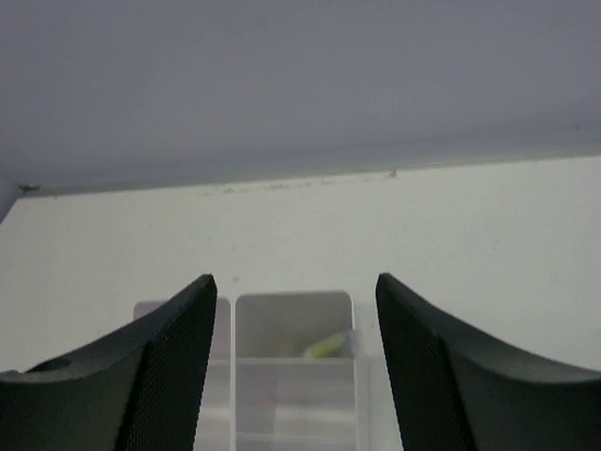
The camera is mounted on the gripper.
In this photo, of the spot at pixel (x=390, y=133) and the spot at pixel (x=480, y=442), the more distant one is the spot at pixel (x=390, y=133).
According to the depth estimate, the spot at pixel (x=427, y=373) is 0.092 m from the camera.
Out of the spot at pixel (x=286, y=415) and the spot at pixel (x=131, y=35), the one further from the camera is the spot at pixel (x=131, y=35).
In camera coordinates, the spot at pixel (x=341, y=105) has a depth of 0.526 m.
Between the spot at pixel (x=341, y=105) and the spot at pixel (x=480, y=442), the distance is 0.496 m.
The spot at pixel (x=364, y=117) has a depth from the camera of 0.536 m.
